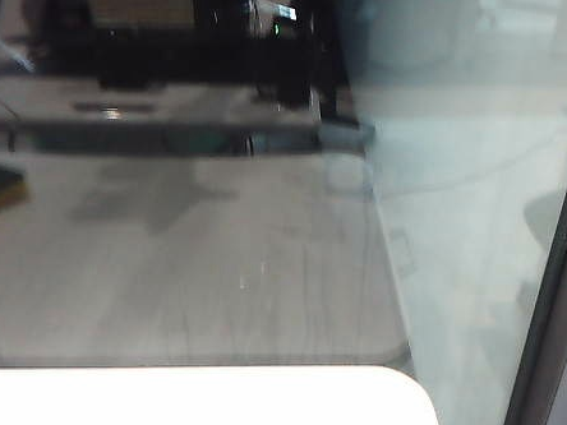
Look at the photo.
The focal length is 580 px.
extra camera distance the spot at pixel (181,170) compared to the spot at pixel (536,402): 34.1 centimeters.
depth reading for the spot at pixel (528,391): 55.6 centimeters.
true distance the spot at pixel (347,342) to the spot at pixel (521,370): 17.9 centimeters.
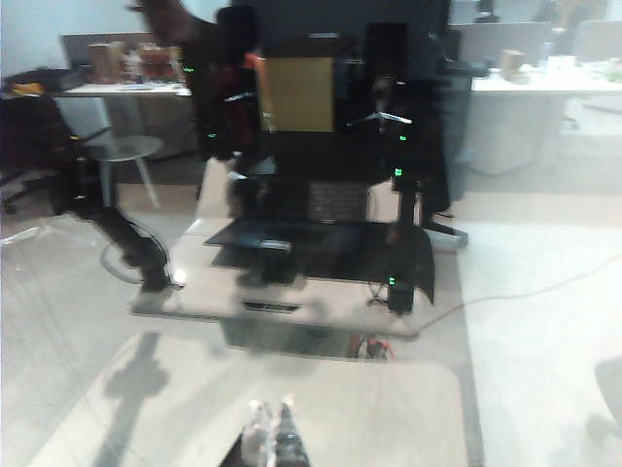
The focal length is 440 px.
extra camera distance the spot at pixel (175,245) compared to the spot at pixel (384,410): 48.6 centimeters.
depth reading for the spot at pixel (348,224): 132.6 centimeters.
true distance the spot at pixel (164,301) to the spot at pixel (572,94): 321.8 centimeters.
